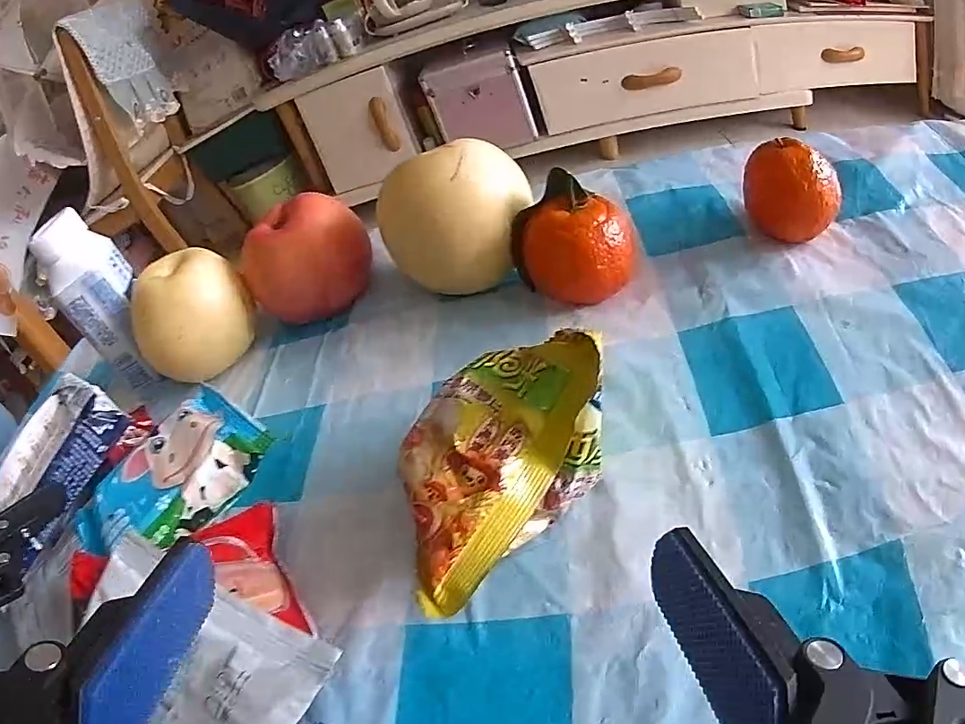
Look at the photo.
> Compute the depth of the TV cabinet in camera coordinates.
1002 mm
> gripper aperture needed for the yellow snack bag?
76 mm
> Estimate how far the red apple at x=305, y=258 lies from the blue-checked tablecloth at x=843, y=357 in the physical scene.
264 mm
